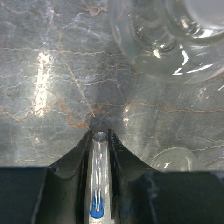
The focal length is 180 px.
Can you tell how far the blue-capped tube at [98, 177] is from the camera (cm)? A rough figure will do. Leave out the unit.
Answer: 16
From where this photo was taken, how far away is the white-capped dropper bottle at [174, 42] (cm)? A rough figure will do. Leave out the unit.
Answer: 13
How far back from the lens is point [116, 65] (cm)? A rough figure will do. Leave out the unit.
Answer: 13
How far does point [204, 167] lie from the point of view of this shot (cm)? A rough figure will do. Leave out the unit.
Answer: 17
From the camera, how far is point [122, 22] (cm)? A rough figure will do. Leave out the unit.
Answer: 12
